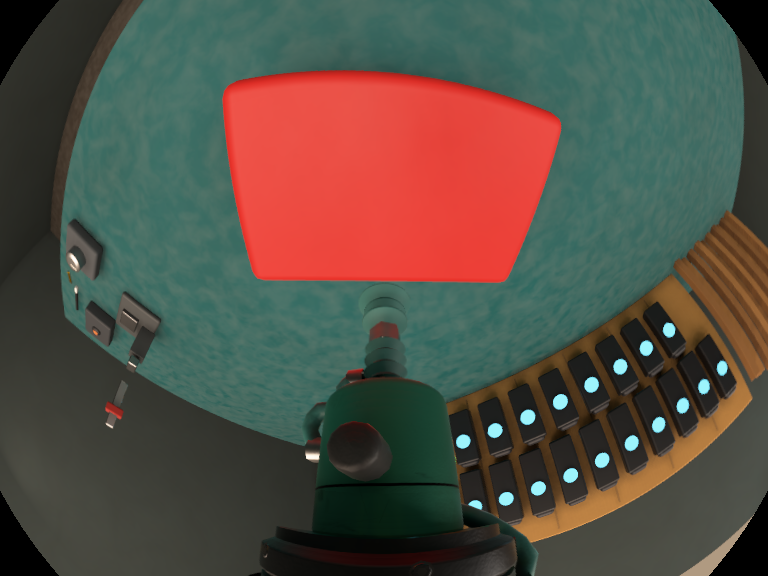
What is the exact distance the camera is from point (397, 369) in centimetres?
8.8

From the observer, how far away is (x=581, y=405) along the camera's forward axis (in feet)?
2.06

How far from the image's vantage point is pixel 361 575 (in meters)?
0.02

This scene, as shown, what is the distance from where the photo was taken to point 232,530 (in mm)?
1210

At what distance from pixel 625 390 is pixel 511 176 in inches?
31.99

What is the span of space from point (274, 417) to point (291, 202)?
3.496ft

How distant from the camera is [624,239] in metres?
0.47

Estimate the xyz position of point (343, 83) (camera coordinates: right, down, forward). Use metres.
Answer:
(-0.031, -0.156, 0.156)

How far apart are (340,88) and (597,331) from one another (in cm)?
103.7

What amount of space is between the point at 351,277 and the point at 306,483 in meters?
2.87

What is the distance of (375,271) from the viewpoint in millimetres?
283

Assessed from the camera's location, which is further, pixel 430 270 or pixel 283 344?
pixel 283 344

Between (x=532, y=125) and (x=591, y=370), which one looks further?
(x=591, y=370)

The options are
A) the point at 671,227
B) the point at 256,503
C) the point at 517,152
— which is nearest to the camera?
the point at 517,152

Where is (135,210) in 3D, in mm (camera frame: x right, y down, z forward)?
(-480, -150, 327)

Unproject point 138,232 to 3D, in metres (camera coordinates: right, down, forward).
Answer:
(-0.501, -0.113, 0.358)

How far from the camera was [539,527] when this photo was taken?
17.94 inches

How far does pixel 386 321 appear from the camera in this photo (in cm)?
10.9

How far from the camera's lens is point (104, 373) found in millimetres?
1062

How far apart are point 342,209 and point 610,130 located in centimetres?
51.5

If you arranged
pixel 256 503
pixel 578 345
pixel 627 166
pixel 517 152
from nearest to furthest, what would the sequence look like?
1. pixel 517 152
2. pixel 627 166
3. pixel 578 345
4. pixel 256 503

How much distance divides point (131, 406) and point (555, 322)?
8.463 ft

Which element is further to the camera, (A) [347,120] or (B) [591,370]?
(B) [591,370]
